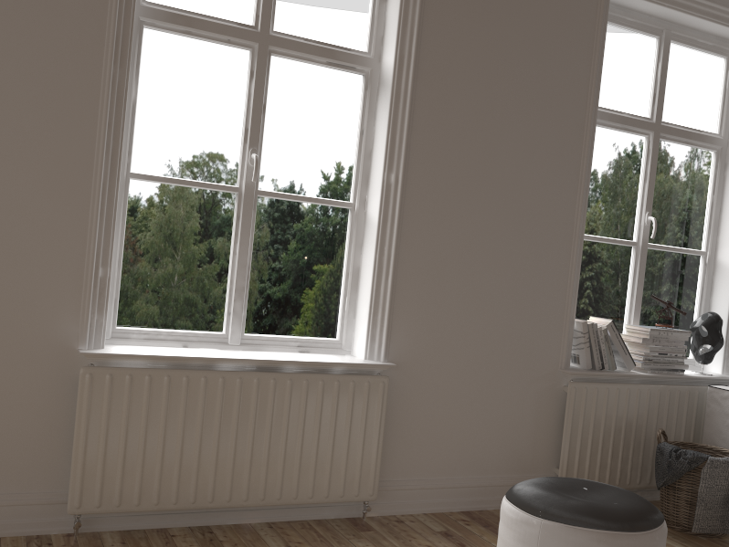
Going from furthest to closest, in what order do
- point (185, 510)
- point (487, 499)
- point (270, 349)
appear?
point (487, 499)
point (270, 349)
point (185, 510)

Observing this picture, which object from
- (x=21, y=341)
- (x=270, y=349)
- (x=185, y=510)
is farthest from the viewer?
(x=270, y=349)

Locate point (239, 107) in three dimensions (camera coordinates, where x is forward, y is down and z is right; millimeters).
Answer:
(3365, -681, -510)

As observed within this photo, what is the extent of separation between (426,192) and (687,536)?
194 cm

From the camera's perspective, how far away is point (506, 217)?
368 cm

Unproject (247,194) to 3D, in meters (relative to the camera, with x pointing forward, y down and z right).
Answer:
(3.36, -0.32, -0.48)

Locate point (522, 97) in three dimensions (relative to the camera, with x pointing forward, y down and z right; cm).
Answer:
(368, -80, 72)

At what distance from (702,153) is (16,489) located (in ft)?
12.3

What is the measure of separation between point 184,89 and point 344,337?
1228 mm

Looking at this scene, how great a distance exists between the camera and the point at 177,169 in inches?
129

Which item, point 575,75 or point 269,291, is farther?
point 575,75

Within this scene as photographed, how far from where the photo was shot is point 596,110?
3890mm

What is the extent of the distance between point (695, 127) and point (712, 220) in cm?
53

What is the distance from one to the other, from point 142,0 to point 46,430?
5.41 ft

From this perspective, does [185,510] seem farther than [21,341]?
Yes

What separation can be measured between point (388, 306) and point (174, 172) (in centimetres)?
103

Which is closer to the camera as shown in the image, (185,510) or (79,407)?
(79,407)

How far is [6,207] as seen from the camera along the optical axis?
2.84 metres

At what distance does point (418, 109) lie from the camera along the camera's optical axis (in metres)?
3.47

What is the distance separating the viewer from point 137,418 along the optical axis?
2.98 m

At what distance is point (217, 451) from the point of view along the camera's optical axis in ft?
10.2

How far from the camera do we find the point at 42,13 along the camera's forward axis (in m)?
2.85

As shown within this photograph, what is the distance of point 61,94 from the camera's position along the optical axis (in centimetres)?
289
